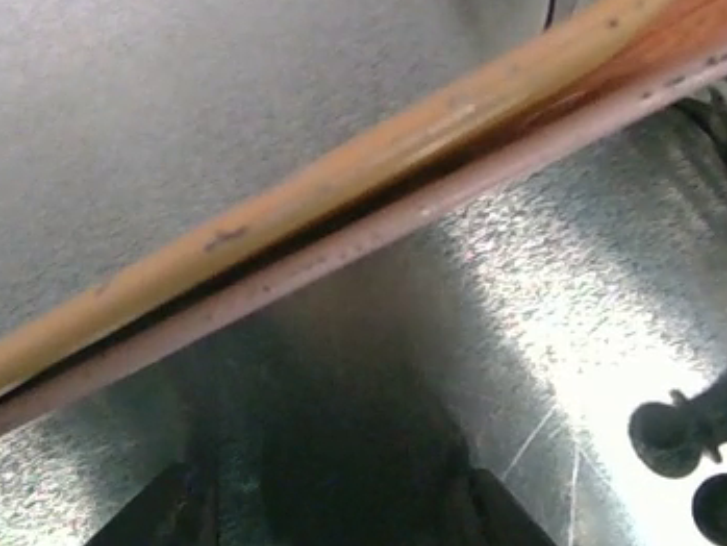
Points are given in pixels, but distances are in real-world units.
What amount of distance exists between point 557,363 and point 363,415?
2.4 cm

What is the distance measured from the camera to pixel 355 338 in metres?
0.099

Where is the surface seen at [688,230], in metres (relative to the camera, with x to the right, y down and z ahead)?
(0.038, -0.005, 0.097)

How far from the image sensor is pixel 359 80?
0.096 metres

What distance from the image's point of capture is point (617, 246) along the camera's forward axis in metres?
0.098

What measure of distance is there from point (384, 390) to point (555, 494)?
0.080ft

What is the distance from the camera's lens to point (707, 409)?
100mm

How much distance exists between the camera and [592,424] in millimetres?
100

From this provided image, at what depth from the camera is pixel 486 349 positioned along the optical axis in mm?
99

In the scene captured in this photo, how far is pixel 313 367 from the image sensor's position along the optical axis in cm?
9.9

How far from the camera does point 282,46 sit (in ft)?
0.315

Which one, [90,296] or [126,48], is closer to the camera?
[90,296]

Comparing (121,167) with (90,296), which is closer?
(90,296)

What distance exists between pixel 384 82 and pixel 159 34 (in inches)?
1.10

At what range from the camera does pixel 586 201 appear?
0.097 m

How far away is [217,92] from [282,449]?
44 millimetres

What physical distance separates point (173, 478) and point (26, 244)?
36 millimetres

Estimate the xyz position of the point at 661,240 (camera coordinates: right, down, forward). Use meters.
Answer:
(0.035, -0.004, 0.097)

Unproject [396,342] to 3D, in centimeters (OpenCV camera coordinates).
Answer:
(0.4, 0.8, 9.9)

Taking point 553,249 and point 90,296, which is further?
point 553,249
